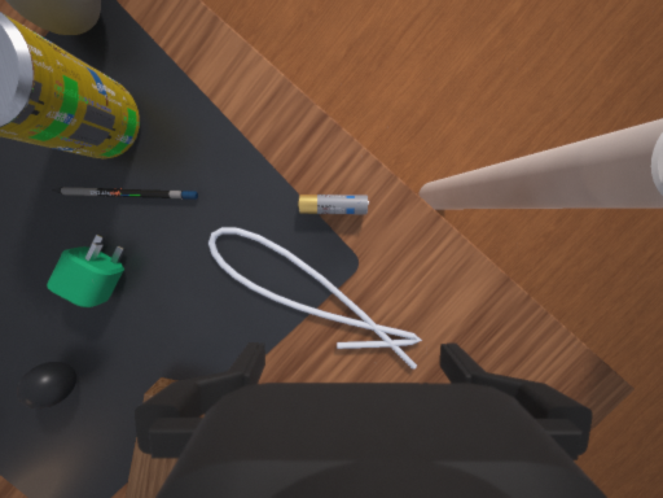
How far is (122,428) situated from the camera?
0.33m

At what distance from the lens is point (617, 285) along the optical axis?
103.6 cm

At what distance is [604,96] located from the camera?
953 millimetres

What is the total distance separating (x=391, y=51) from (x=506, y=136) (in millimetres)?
463

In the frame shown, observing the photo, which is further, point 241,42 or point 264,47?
point 264,47

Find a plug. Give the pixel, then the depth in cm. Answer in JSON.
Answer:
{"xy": [87, 274], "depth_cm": 26.5}

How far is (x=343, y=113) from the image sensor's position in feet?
3.12

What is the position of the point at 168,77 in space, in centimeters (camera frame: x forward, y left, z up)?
(27.8, 15.3, 16.2)

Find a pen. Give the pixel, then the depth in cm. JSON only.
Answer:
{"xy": [127, 192], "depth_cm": 28.4}

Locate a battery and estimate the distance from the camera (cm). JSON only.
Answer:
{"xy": [333, 204], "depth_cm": 27.7}

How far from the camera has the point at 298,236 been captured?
0.30 metres

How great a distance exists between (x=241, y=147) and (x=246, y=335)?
19.1cm

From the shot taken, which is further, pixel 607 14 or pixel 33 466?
pixel 607 14

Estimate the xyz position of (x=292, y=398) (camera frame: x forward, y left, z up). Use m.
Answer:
(0.072, 0.010, -0.037)

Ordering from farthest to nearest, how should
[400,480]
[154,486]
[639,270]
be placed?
1. [639,270]
2. [154,486]
3. [400,480]

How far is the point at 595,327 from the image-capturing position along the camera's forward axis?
1.06 meters

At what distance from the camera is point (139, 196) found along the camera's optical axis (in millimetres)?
286

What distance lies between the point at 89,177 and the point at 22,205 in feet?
0.24

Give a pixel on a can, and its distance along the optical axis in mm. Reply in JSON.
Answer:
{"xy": [60, 97], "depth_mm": 198}

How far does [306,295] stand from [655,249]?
1.35 m

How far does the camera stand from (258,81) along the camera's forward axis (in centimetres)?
28.1
